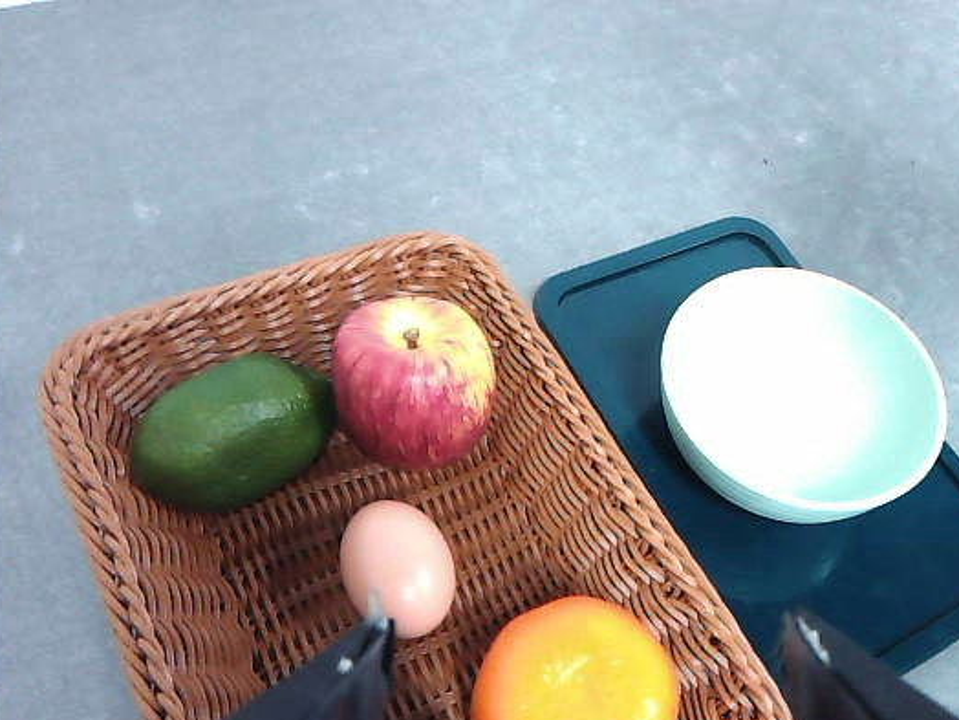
Input: Is the red-and-yellow apple over 0.03 m across? Answer in JSON.
Output: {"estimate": true}
Input: Using the green avocado as the anchor, say whether the egg is right or left of it in the image. Answer in JSON.
Output: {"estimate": "right"}
Input: To get to the green avocado in this view, which way must the red-and-yellow apple slide, left or right? Answer in JSON.
Output: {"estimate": "left"}
Input: On the screen, to get to the red-and-yellow apple, which vertical direction does the egg need to take? Answer in JSON.
Output: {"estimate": "up"}
Input: Looking at the frame, which way is the green avocado from the egg, up or down? Answer in JSON.
Output: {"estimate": "up"}
